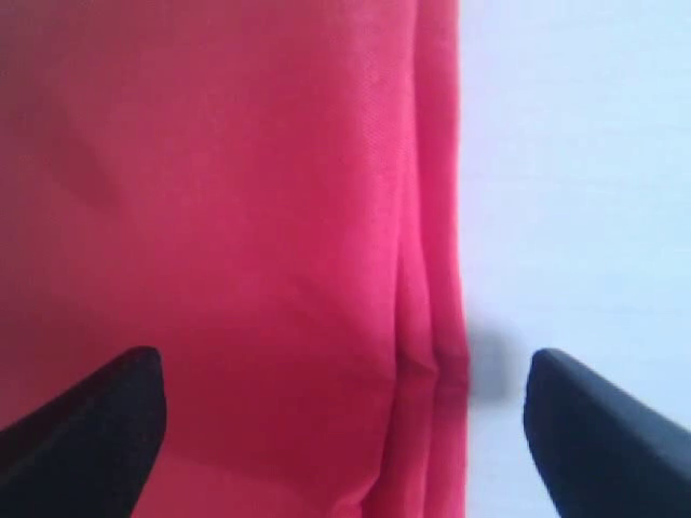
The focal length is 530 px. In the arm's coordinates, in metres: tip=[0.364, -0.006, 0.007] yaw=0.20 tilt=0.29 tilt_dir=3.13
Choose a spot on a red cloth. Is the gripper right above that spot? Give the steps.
Red cloth: at (229, 173)
Going straight down, the gripper lands at: (362, 362)
Offset right in the image ≈ -0.035 m
Offset up in the image ≈ 0.045 m
Image right, in the arm's axes = (cos(yaw), sin(yaw)) = (cos(0.20), sin(0.20)) = (0.980, 0.199)
Image up, in the arm's axes = (-sin(yaw), cos(yaw)) = (-0.199, 0.980)
Move = offset right × image right + offset up × image up = -0.035 × (0.980, 0.199) + 0.045 × (-0.199, 0.980) = (-0.043, 0.037) m
Goal = tip + move = (0.364, -0.006) + (-0.043, 0.037) = (0.321, 0.031) m
Length of the move = √((-0.043)² + 0.037²) = 0.057 m
Lined up (within 0.02 m)? 0.057 ≥ 0.02, so no
